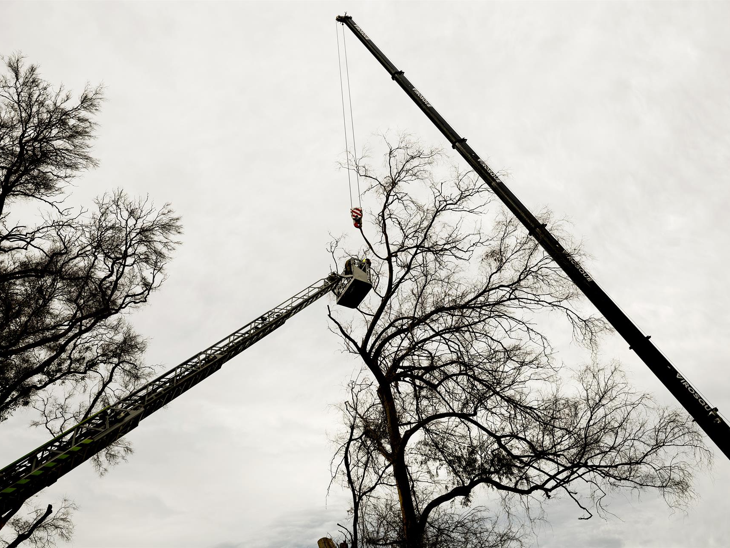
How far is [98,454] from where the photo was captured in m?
16.2

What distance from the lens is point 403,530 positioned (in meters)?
9.93

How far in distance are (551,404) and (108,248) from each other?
1403 cm

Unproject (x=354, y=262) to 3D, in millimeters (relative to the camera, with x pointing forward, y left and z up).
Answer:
(14286, 337, 385)

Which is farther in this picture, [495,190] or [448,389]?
[495,190]

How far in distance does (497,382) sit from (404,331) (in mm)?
2889

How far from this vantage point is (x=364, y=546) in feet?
29.4

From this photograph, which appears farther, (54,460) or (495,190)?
(495,190)

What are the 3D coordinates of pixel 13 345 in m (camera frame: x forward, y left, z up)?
(12.01, 9.94, -2.02)

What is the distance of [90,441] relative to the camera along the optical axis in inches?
396

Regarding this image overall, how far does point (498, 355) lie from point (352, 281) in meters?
4.99

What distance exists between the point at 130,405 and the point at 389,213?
9.10m

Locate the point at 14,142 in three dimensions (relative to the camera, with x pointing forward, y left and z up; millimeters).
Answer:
(12949, 10694, 4011)

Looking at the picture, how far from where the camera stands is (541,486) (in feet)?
32.0

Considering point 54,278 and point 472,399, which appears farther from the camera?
point 54,278

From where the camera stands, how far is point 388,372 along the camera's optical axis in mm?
12355

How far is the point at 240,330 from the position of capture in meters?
14.0

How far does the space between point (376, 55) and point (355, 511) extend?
1952cm

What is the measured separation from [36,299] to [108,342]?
2.76 metres

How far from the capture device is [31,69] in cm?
1330

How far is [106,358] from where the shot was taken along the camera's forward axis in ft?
48.6
